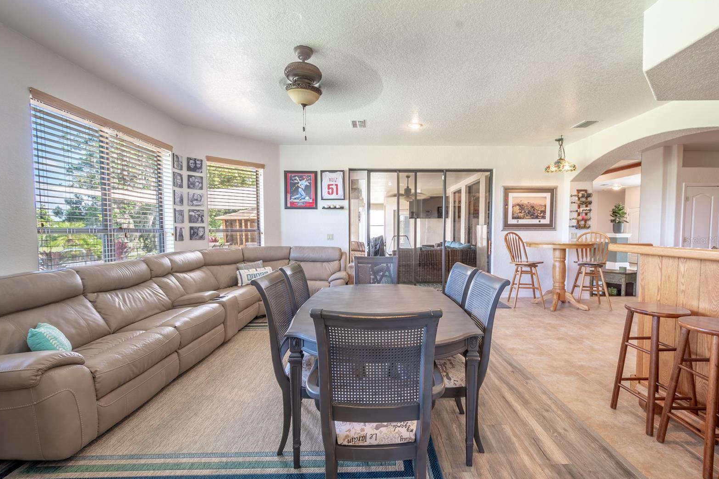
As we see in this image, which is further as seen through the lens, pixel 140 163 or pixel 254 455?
pixel 140 163

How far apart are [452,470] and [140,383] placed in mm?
2003

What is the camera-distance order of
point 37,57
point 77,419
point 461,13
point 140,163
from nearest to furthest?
point 77,419, point 461,13, point 37,57, point 140,163

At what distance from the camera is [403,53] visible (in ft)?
7.26

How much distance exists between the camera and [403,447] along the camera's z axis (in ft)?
3.44

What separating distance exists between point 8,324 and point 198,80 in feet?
7.62

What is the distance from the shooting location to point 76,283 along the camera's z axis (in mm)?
2169

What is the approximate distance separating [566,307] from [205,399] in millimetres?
4990

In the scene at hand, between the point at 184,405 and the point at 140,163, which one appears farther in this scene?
the point at 140,163

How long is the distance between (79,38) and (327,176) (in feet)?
10.7

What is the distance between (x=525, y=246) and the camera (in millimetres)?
4881

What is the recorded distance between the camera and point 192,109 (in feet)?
11.0

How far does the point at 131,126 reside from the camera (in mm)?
3071

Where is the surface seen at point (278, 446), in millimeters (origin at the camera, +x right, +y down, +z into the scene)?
(-462, 1184, 1583)

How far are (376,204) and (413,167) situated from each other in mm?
945

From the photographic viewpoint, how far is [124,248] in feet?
9.96

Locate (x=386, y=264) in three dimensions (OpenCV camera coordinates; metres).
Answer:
(0.28, 0.26, 2.86)

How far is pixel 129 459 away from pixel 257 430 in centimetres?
65

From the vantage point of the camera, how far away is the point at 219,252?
4.06m

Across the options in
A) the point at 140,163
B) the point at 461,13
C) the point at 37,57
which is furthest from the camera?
the point at 140,163

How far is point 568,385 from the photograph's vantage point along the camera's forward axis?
7.20 feet

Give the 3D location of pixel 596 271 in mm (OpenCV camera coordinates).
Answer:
(3790, 514, 4431)

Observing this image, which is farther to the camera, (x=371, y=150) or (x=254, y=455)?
(x=371, y=150)
